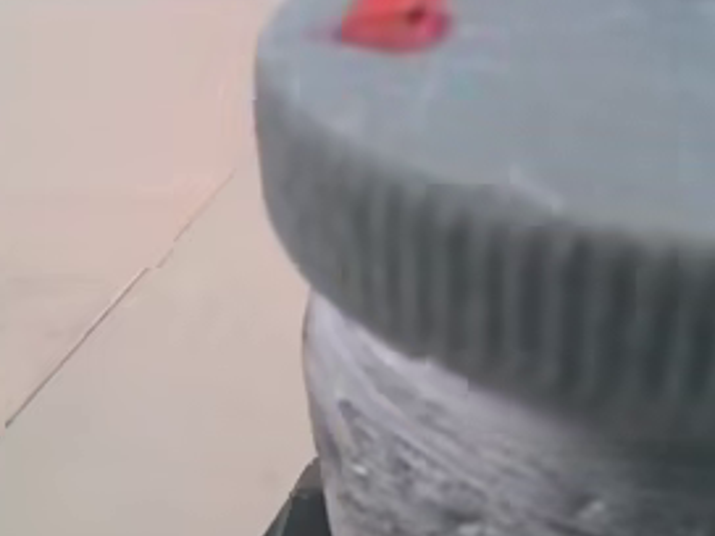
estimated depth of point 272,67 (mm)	60
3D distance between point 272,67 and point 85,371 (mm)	318
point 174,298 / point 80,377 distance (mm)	51
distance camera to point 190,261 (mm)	419
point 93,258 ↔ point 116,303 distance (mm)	38
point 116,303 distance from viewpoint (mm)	399
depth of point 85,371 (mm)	362
